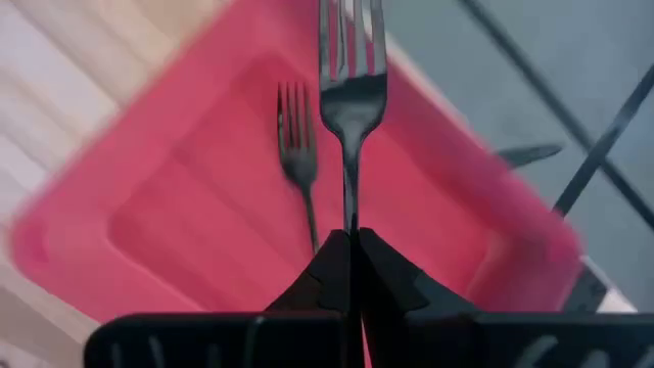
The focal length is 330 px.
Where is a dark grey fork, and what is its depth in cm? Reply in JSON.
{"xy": [353, 91], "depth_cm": 11.0}
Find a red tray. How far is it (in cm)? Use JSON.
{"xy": [161, 229], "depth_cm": 20.5}
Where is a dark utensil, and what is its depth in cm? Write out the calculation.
Position in the image: (296, 134)
Endpoints: (284, 169), (316, 167)
Size in pixels = √((316 - 284)² + (169 - 167)²) = 32 px
Actual size ≈ 2.2 cm
Distance = focal length × actual size / size in pixels = 330 × 2.2 / 32 = 22.7 cm
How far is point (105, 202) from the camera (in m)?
0.198
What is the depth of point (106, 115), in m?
0.202
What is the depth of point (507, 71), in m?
1.284
